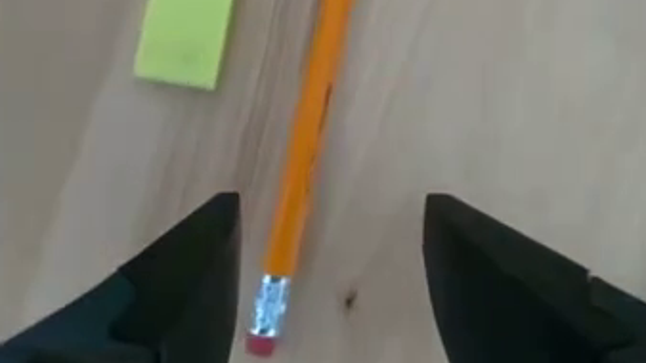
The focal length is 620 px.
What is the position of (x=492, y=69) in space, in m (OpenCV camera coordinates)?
(0.041, -0.028, 0.153)

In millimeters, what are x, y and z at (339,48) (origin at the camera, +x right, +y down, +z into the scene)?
(4, -33, 150)

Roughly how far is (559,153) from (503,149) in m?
0.01

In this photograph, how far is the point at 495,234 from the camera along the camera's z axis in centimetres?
9.3

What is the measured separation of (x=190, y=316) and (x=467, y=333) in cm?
4.3

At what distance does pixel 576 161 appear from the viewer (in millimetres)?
154

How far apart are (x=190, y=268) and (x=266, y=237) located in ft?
0.24

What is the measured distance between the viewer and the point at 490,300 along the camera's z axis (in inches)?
3.41

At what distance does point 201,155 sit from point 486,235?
0.08 meters

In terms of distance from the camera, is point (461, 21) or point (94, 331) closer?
point (94, 331)

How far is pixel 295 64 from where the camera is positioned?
5.95 inches

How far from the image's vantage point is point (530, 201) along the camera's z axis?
153 mm

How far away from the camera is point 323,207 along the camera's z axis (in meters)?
0.15

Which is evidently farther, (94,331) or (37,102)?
(37,102)

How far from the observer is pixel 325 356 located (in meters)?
0.15

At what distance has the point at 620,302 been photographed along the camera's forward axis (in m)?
0.07

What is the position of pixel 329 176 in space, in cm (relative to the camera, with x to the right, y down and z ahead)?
(0.1, -0.1, 15.1)

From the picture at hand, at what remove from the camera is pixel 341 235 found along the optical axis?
15.1 cm

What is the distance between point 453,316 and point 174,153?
0.265 feet

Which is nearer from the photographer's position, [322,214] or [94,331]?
[94,331]

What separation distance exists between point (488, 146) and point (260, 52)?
0.06 m
